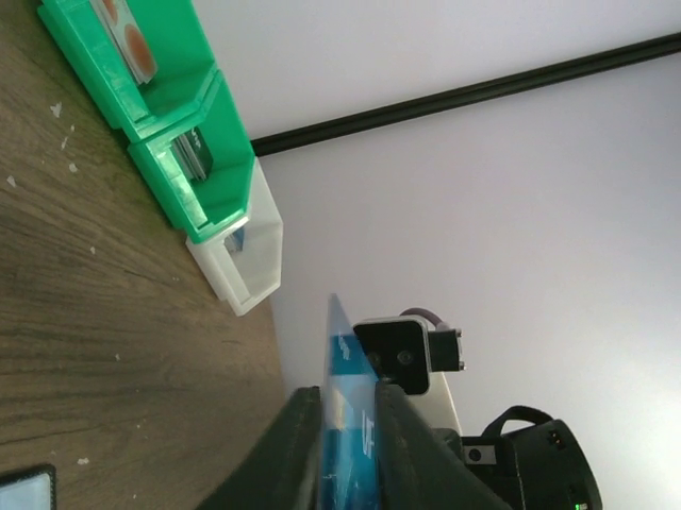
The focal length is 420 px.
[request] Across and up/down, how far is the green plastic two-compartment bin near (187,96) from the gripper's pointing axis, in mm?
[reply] Move 155 mm to the left and 46 mm up.
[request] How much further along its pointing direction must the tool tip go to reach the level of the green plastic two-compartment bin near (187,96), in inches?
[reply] About 14.3 in along the axis.
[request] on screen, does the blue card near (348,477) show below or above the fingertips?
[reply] In the 2D image, the blue card near (348,477) is below the fingertips.
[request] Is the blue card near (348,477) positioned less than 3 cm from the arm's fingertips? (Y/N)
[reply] Y.
